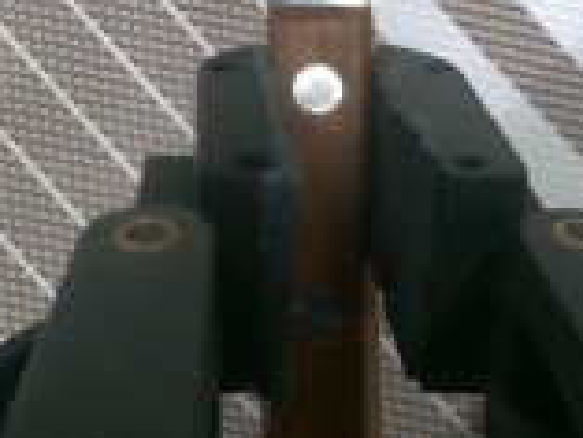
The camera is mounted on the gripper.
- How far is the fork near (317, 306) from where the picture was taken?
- 0.100 metres
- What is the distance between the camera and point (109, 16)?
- 0.140 metres
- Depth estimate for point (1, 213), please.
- 0.137 metres
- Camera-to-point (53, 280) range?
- 0.137 metres
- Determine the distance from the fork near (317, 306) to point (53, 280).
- 0.058 metres
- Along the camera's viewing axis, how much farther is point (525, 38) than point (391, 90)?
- 0.044 metres
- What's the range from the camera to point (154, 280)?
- 0.072 metres
